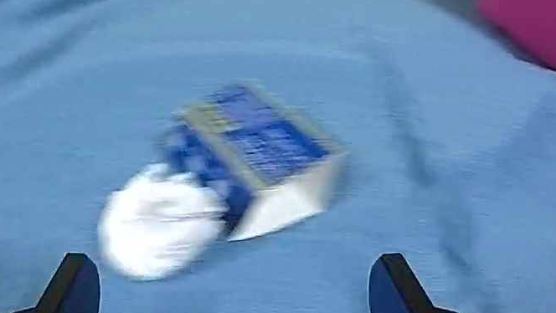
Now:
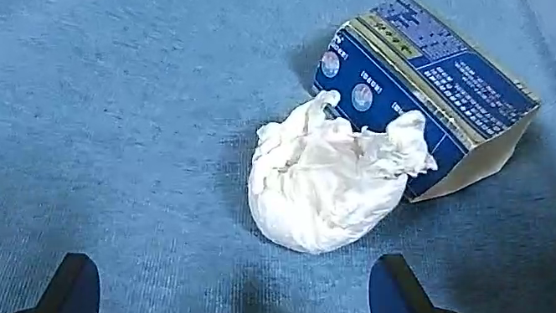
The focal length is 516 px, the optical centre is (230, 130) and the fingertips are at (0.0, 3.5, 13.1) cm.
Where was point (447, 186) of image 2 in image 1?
[258, 224]
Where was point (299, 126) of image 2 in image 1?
[138, 189]
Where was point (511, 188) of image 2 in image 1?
[327, 222]
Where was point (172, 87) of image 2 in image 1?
[68, 169]
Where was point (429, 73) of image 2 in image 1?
[241, 140]
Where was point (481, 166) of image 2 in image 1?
[288, 207]
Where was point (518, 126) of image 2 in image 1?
[312, 173]
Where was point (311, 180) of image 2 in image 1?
[145, 226]
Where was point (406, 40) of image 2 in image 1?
[230, 117]
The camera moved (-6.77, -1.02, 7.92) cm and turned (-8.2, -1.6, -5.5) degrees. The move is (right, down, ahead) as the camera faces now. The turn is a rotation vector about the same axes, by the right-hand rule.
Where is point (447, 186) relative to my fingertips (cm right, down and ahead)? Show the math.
Match in image 1: (258, 224)
Lens distortion: too large to triangulate
Estimated depth ≈ 19.9 cm
Right of the camera ≈ 9.0 cm
Down from the camera ≈ 2.3 cm
From the fingertips = (right, down, depth) - fingertips = (9.0, 2.3, 19.9) - (0.0, 3.5, 13.1) = (9.0, -1.2, 6.8) cm
Would the fingertips close on that exact spot? no
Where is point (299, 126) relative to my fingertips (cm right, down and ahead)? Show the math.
Match in image 1: (138, 189)
Lens distortion: small
Without the rotation = (138, 189) rotated by (8.2, 1.6, 5.5) degrees = (152, 107)
Shift in x = 152 - 299 = -147 px
Pixels from centre = 152 - 230 = -78 px
Depth = (focal length · move right - pixels from centre · move ahead) / shift = (516 · (-6.77) - (-78) · 7.92) / (-147) = (-3493.32 - (-617.76)) / (-147) = -2875.56 / (-147) = 19.6 cm
Right of the camera = (x - centre x) · depth / focal length = (299 - 230) · 19.6 / 516 = 2.6 cm
Down from the camera = (y - centre y) · depth / focal length = (126 - 130) · 19.6 / 516 = -0.2 cm
From the fingertips = (right, down, depth) - fingertips = (2.6, -0.2, 19.6) - (0.0, 3.5, 13.1) = (2.6, -3.7, 6.5) cm
Would the fingertips close on that exact spot? no
